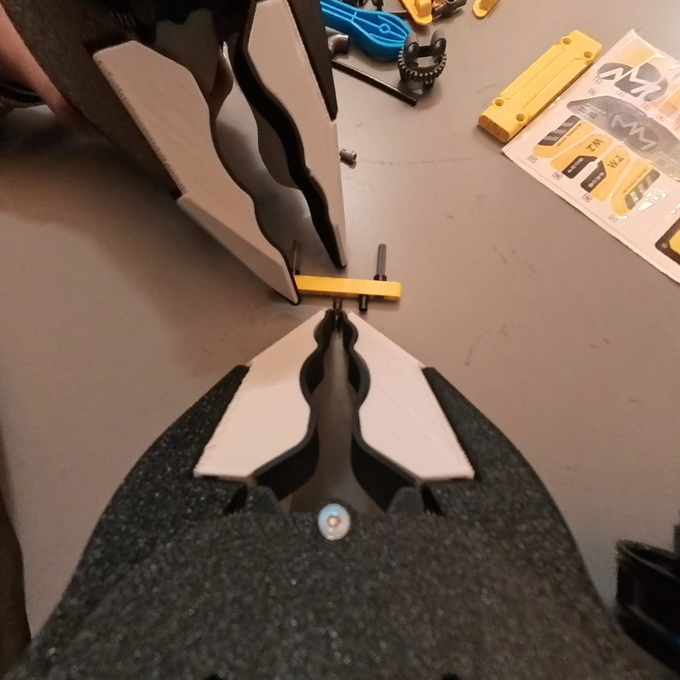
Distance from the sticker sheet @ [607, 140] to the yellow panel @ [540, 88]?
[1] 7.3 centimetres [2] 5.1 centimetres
2
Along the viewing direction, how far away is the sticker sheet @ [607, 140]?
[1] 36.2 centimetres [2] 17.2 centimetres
2
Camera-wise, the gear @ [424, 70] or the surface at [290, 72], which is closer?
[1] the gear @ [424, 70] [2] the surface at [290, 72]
2
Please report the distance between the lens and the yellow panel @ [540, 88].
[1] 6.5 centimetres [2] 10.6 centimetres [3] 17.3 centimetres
3
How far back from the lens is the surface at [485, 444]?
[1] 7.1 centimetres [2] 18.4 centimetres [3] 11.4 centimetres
1
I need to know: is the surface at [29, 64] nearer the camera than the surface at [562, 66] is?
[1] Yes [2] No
1
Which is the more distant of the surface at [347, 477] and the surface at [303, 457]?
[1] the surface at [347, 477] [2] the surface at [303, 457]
1
